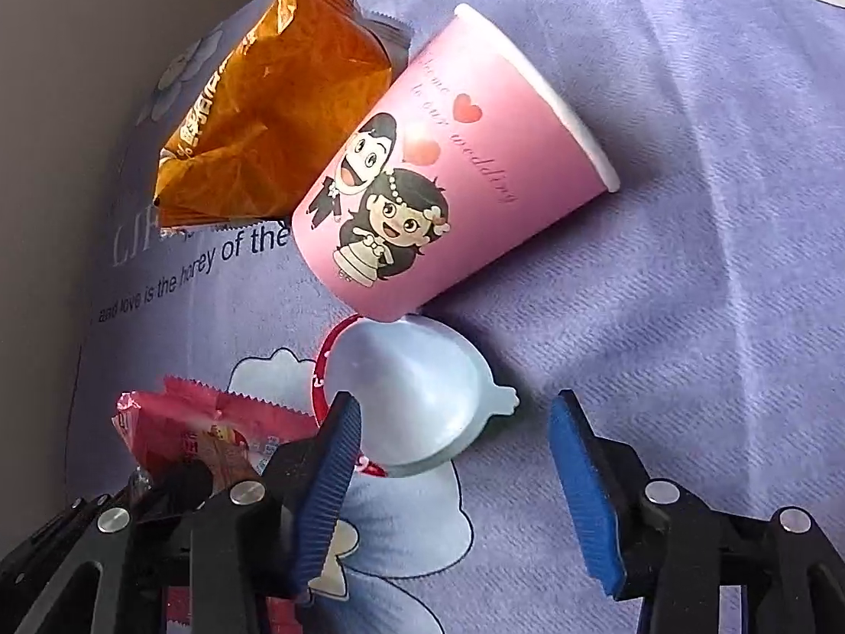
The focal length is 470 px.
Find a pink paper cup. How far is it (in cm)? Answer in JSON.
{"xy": [471, 157], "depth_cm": 11.4}
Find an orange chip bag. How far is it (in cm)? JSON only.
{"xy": [280, 105], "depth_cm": 14.8}
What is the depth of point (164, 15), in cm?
43.9
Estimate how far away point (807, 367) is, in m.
0.11
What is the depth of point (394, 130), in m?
0.12
